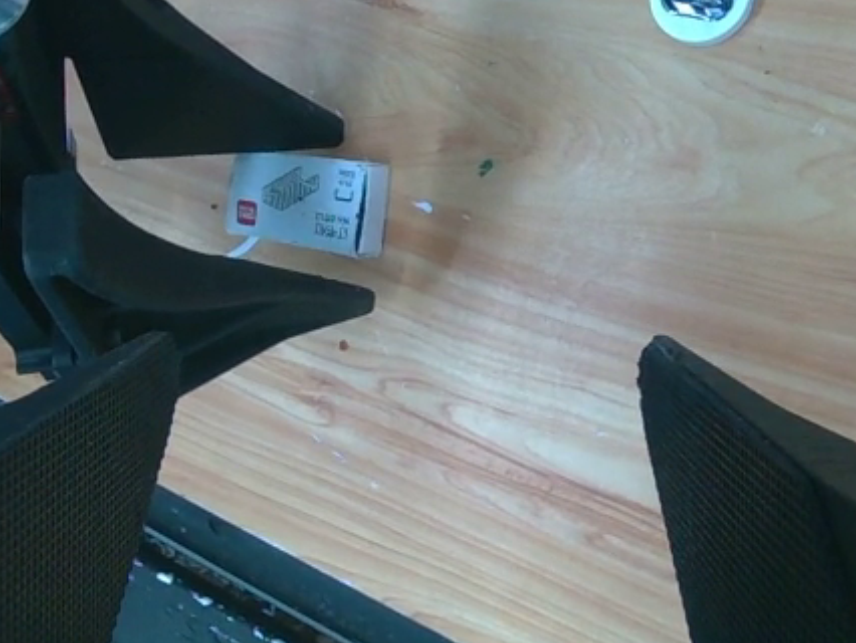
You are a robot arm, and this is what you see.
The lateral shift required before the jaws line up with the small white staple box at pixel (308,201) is 4 centimetres to the left.
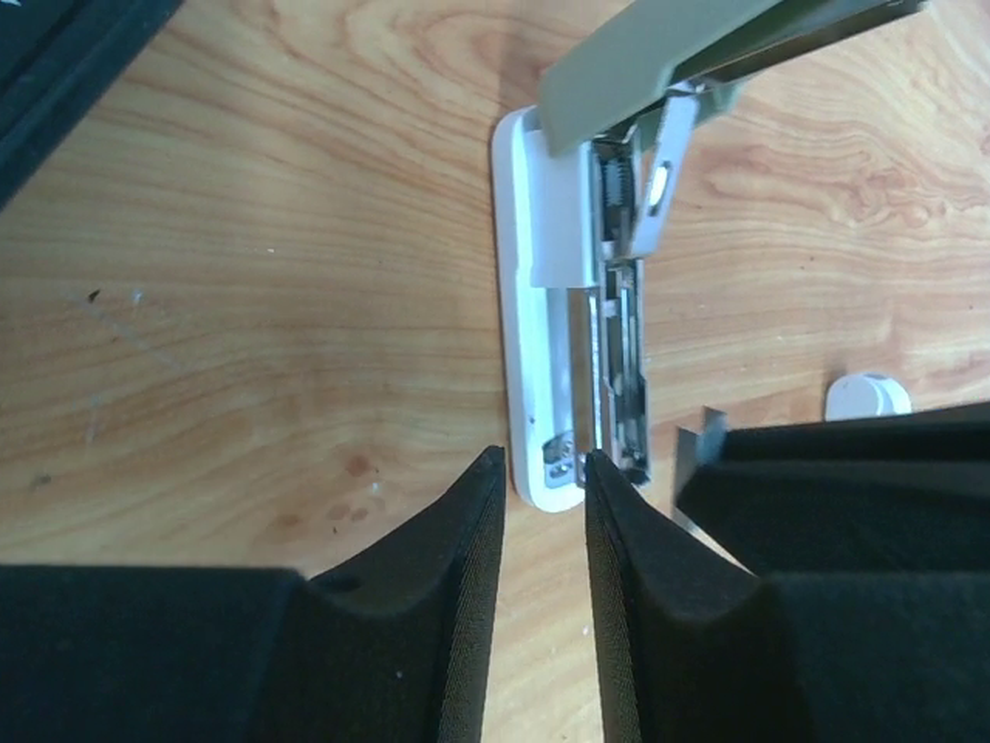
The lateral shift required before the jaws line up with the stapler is 1 centimetre to the right.
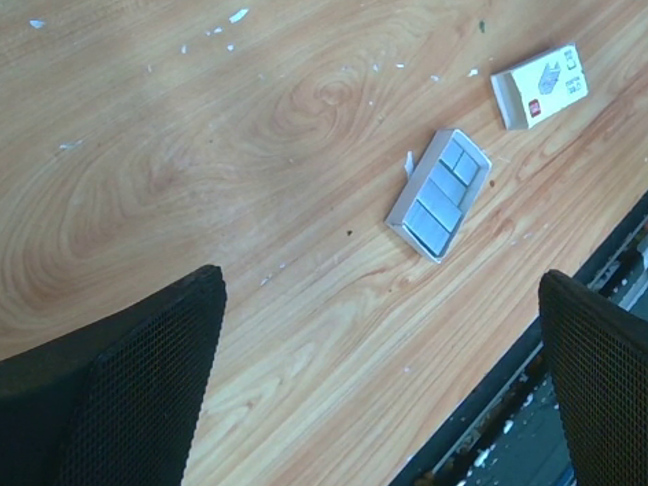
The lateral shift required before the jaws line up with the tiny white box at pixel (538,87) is 8 centimetres to the right.
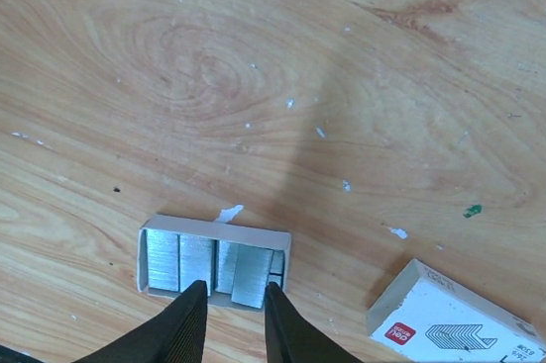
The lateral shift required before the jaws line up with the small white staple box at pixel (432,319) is 7 centimetres to the right.
